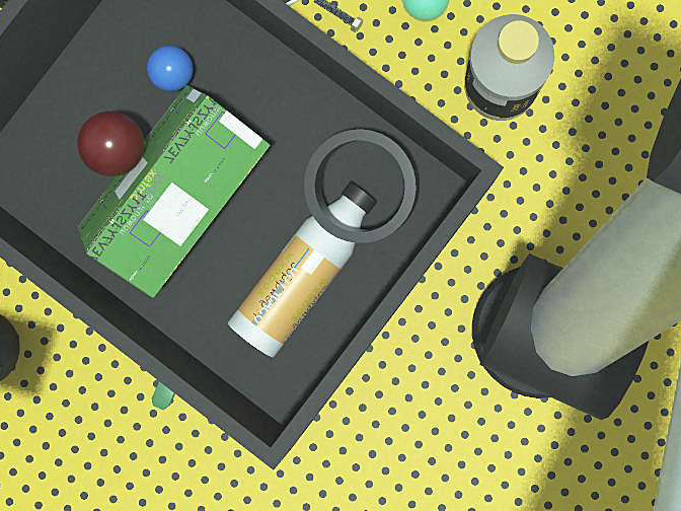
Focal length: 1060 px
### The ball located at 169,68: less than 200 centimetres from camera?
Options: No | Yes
Yes

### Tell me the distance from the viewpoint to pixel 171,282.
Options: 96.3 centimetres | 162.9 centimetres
96.3 centimetres

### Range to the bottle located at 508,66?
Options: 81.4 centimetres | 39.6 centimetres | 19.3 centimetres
81.4 centimetres

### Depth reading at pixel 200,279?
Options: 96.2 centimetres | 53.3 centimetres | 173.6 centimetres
96.2 centimetres

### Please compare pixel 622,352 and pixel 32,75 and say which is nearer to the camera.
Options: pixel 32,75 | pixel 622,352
pixel 622,352

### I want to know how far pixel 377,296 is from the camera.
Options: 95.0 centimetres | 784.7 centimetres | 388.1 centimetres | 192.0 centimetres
95.0 centimetres

